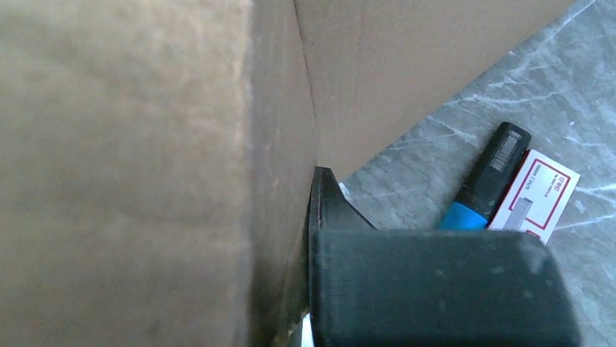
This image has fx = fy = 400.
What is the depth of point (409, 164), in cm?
30.3
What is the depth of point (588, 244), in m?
0.277
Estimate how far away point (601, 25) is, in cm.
32.0
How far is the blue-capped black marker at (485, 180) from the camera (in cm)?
27.0
